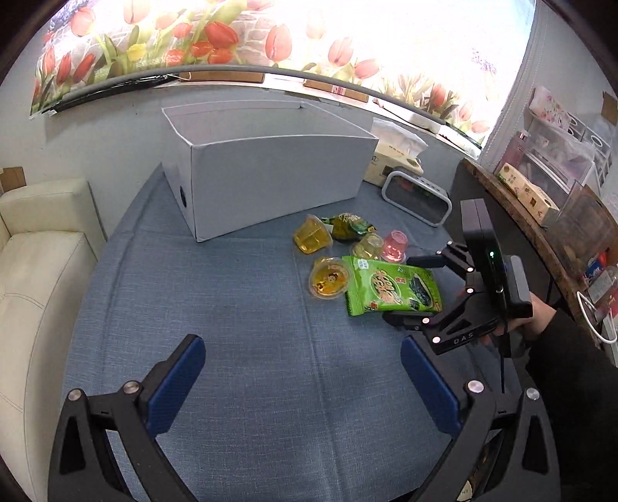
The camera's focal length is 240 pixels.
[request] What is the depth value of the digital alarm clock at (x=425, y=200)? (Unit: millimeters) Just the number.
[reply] 394
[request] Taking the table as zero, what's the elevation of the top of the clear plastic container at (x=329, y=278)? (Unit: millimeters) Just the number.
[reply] 38
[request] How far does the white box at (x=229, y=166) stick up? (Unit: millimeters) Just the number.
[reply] 119
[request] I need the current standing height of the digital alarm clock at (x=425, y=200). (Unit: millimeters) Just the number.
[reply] 68
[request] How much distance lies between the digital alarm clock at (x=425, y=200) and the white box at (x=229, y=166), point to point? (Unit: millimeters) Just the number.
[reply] 353
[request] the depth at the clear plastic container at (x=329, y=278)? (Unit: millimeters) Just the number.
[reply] 242
